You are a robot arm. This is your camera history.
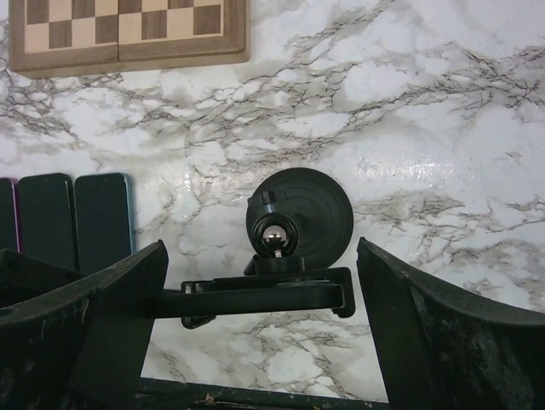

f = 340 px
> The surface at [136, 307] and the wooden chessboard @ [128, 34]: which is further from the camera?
It would be the wooden chessboard @ [128, 34].
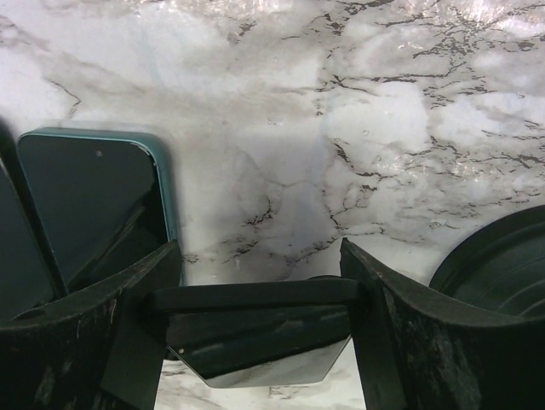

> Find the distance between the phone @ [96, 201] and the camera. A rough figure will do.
That's 162 mm.
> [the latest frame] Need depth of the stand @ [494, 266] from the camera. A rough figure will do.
149 mm from the camera.
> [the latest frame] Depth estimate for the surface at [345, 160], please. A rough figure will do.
The depth is 149 mm.
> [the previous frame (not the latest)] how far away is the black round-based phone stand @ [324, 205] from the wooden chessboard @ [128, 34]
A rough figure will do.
approx 285 mm
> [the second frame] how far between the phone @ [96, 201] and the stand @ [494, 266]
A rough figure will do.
I'd say 189 mm.
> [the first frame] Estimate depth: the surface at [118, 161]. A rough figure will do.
Looks like 394 mm.
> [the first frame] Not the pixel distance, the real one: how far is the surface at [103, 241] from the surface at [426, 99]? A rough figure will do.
~388 mm
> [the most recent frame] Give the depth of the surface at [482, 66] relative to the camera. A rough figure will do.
That's 126 mm.
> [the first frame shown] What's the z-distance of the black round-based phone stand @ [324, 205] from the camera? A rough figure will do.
Maybe 343 mm.
